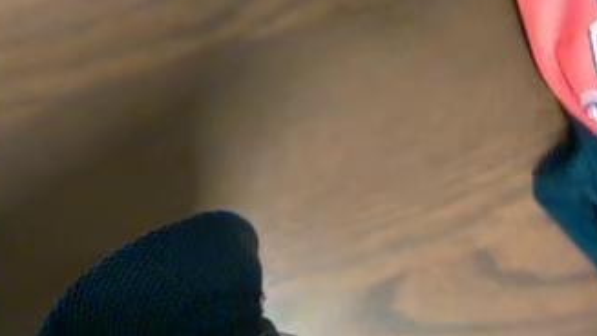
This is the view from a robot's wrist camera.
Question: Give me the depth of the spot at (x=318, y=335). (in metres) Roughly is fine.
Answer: 0.39 metres

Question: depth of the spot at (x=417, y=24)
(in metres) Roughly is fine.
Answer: 0.41 metres

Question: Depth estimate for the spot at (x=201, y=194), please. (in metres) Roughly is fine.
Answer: 0.39 metres

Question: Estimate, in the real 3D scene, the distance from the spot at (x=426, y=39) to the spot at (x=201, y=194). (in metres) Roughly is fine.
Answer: 0.18 metres

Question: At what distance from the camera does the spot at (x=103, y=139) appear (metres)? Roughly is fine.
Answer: 0.40 metres

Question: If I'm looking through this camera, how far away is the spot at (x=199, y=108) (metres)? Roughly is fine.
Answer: 0.40 metres

